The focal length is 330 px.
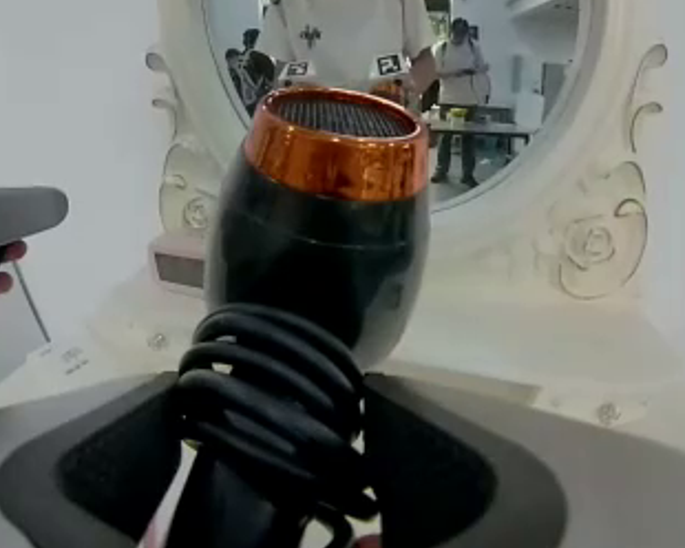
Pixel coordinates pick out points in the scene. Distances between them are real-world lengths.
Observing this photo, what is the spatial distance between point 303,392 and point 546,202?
371 millimetres

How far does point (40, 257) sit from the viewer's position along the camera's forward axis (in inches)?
29.91

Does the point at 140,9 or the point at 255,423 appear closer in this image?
the point at 255,423

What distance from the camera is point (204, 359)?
99mm

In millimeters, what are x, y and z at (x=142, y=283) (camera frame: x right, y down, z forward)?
(-291, 24, 438)

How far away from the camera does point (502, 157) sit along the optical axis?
14.68 inches

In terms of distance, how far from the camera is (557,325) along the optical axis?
0.412m

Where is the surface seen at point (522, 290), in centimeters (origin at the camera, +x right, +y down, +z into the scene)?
(23.5, 2.7, 43.0)

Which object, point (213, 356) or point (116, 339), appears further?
point (116, 339)

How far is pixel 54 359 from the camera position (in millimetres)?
394

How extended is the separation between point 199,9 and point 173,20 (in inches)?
1.43

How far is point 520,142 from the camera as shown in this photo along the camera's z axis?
0.360 meters

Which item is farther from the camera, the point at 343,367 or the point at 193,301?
the point at 193,301

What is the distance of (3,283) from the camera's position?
0.146 m

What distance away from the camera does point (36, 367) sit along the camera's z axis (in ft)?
1.224

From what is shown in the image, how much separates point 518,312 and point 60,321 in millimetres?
1286

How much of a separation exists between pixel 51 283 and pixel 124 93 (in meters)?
0.801
